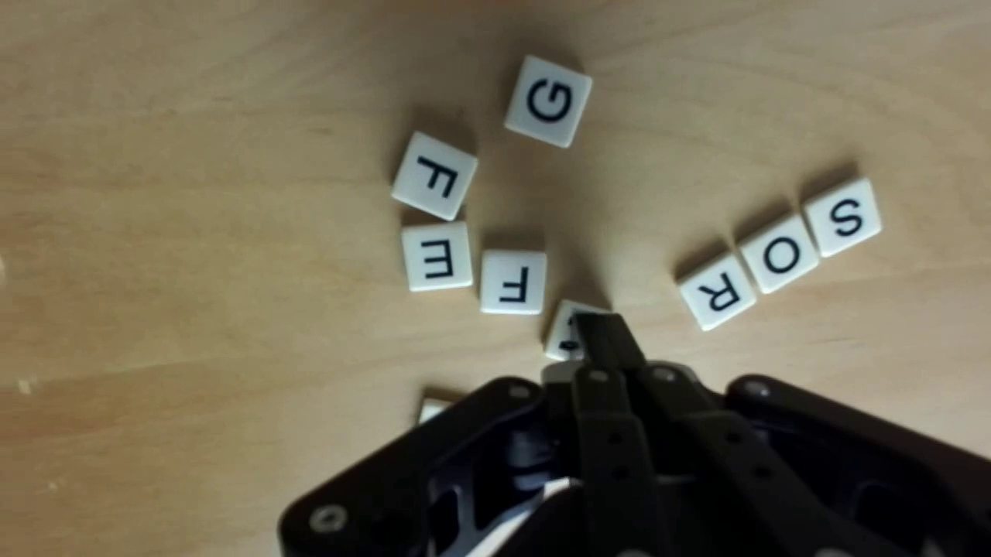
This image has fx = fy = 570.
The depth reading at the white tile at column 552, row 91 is 14.6 cm.
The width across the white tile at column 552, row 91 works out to 1.8 cm.
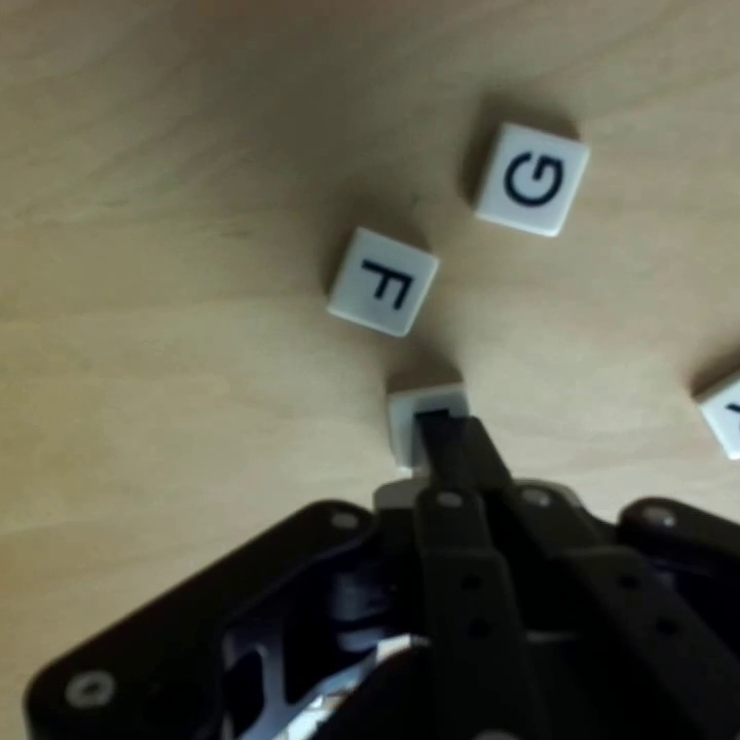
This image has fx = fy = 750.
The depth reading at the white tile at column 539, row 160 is 14.7 cm.
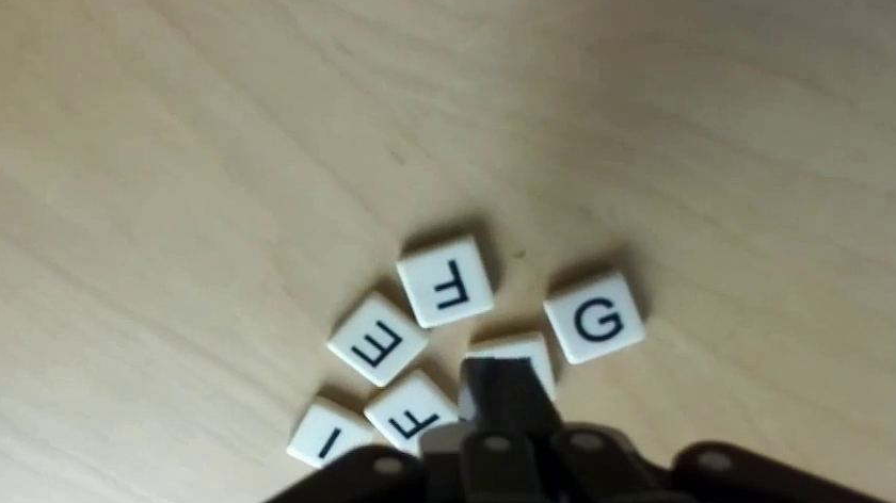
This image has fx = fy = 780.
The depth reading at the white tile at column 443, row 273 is 17.9 cm.
